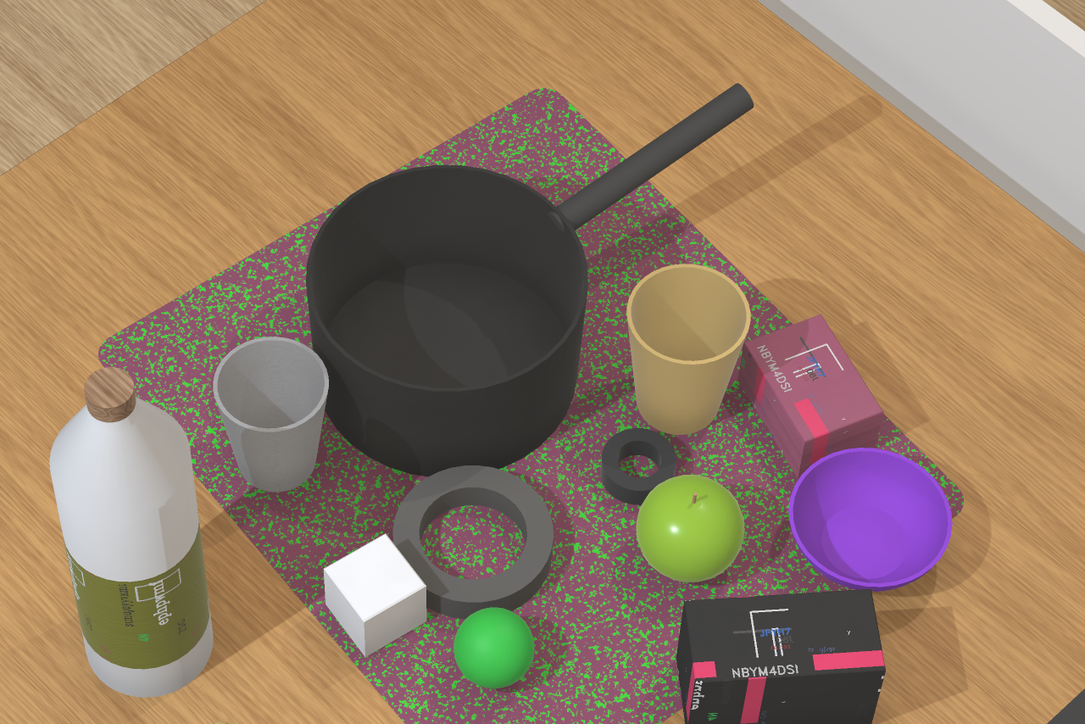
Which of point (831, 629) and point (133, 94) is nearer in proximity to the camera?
point (831, 629)

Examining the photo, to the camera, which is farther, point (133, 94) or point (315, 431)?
point (133, 94)

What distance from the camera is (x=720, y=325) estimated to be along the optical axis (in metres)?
2.10

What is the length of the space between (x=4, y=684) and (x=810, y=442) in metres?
0.59

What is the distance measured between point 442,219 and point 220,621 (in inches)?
13.82

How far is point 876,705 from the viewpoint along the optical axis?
196.6cm

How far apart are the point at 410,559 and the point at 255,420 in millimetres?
165

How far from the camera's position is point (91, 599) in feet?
6.21

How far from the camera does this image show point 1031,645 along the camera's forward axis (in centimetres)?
203.1

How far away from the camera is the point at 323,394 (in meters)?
2.02

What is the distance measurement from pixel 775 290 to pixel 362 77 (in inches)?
14.89

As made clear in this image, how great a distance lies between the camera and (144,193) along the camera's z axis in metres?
2.23

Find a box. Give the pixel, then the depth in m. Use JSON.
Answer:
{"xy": [781, 659], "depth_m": 1.927}

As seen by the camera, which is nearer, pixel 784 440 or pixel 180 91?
pixel 784 440

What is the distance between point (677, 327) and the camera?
2.12m

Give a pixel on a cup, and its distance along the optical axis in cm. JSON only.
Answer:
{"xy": [689, 331], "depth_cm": 212.3}

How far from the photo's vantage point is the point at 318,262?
208.5 cm

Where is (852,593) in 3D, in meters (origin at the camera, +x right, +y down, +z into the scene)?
(0.209, 0.156, 1.958)

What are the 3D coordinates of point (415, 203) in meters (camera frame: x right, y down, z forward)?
(-0.093, -0.117, 2.138)
